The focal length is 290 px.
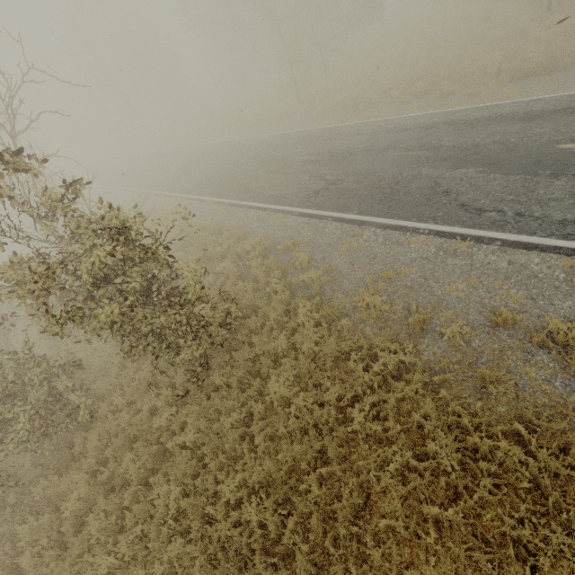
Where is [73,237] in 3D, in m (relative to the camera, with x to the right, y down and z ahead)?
(-3.84, -0.89, 5.15)

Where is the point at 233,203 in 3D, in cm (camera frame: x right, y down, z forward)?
(-268, -414, 1416)

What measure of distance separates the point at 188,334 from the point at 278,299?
114 inches

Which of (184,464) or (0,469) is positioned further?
(0,469)

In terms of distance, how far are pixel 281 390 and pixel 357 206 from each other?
6.65 m

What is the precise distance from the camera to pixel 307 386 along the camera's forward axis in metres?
6.34

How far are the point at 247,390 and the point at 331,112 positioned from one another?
18308 mm

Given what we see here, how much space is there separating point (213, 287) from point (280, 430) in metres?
5.32

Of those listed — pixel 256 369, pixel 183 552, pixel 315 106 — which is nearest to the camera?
pixel 183 552

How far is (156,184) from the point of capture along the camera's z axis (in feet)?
73.3

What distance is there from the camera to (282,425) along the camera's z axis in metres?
5.76

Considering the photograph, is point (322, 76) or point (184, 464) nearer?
point (184, 464)

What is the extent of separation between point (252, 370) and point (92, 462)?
4409 millimetres

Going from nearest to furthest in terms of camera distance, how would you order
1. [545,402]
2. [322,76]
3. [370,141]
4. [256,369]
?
[545,402]
[256,369]
[370,141]
[322,76]

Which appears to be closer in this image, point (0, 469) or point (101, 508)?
point (101, 508)

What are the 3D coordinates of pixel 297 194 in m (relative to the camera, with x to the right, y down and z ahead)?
(0.43, -3.86, 11.95)

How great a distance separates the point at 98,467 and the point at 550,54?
19.7 m

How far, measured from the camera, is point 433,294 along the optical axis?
6.51 m

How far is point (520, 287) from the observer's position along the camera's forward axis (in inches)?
229

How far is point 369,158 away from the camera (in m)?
11.5

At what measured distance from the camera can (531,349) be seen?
5020mm

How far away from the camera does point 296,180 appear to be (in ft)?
42.1
